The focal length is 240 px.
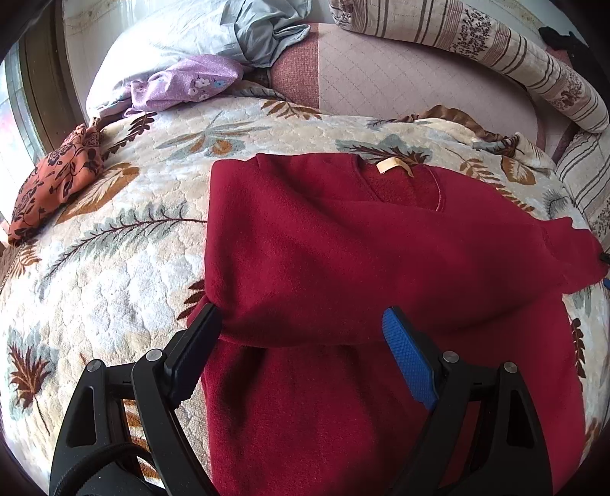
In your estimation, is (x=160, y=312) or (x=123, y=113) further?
(x=123, y=113)

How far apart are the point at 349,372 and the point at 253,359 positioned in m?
0.057

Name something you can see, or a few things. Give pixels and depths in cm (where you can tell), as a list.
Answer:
- orange floral cloth (53, 179)
- rolled striped bolster (476, 49)
- dark red sweater (343, 266): 16.3 cm
- purple garment (183, 82): 29.1 cm
- leaf-patterned quilt (114, 266): 16.8 cm

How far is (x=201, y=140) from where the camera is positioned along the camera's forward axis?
30.2 centimetres

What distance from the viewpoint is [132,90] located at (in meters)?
0.300

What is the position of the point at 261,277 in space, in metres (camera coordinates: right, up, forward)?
(-0.026, -0.018, 0.153)

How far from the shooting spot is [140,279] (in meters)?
0.163

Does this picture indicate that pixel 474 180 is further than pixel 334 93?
No

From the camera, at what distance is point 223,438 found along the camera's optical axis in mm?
92

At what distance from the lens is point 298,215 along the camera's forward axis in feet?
0.557

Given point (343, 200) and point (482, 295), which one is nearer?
point (482, 295)

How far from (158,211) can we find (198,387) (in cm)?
17.7

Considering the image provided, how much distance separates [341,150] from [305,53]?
260mm

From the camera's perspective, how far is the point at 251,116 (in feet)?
1.148

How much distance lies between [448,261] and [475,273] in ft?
0.101

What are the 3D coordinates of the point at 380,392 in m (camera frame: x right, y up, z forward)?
(0.047, -0.085, 0.116)

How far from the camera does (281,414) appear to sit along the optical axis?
10.7 cm

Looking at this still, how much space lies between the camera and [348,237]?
175 millimetres
